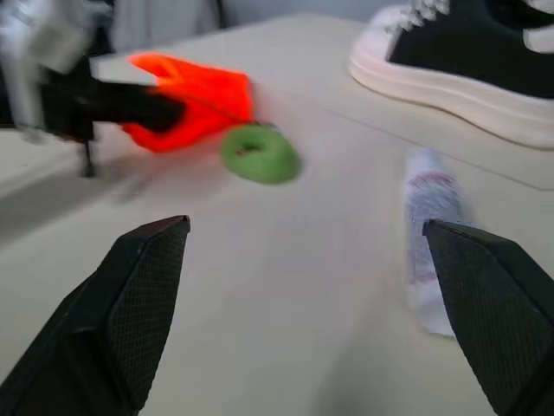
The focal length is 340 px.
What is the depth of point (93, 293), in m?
0.061
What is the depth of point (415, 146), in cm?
30.1
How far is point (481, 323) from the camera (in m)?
0.072
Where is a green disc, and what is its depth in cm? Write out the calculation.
Position in the image: (256, 152)
Opposite edges: (221, 154), (297, 154)
Size in pixels = 297 − 221 = 76 px
Actual size ≈ 6.4 cm
Depth = focal length × actual size / size in pixels = 340 × 6.4 / 76 = 28.6 cm
